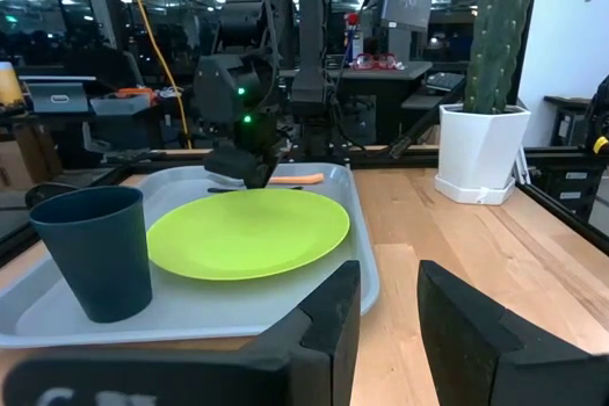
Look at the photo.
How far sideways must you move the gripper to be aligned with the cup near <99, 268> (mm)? left 220 mm
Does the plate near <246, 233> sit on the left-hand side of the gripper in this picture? yes
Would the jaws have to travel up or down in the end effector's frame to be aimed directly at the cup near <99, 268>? down
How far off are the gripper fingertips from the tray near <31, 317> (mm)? about 389 mm
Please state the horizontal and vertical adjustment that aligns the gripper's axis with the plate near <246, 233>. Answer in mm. left 150 mm; down 136 mm
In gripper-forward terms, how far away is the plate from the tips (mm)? about 350 mm
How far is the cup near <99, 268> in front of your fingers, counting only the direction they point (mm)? about 175 mm
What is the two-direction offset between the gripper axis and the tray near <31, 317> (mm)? left 305 mm; down 150 mm
